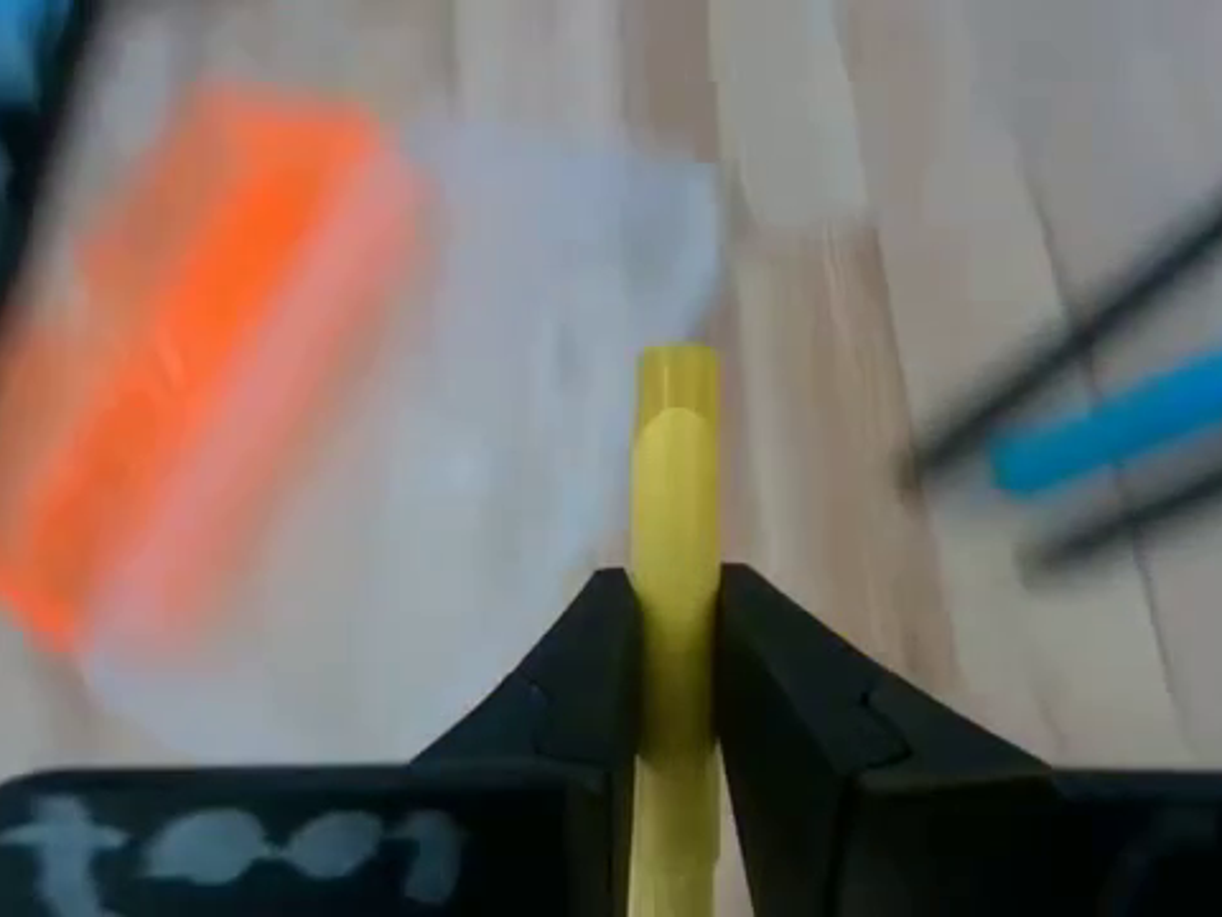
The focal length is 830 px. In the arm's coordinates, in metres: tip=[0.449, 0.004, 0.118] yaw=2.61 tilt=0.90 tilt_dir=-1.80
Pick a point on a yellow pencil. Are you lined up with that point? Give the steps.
Yellow pencil: pixel (675, 574)
Going straight down, the gripper lands at: (685, 611)
Offset right in the image ≈ 0.004 m
Offset up in the image ≈ -0.001 m
Image right, in the arm's axes = (cos(yaw), sin(yaw)) = (cos(2.61), sin(2.61)) = (-0.862, 0.507)
Image up, in the arm's axes = (-sin(yaw), cos(yaw)) = (-0.507, -0.862)
Move = offset right × image right + offset up × image up = 0.004 × (-0.862, 0.507) + (-0.001) × (-0.507, -0.862) = (-0.003, 0.003) m
Target = tip + move = (0.449, 0.004) + (-0.003, 0.003) = (0.446, 0.007) m
Distance to move = √((-0.003)² + 0.003²) = 0.004 m
Lined up (within 0.02 m)? 0.004 < 0.02, so yes
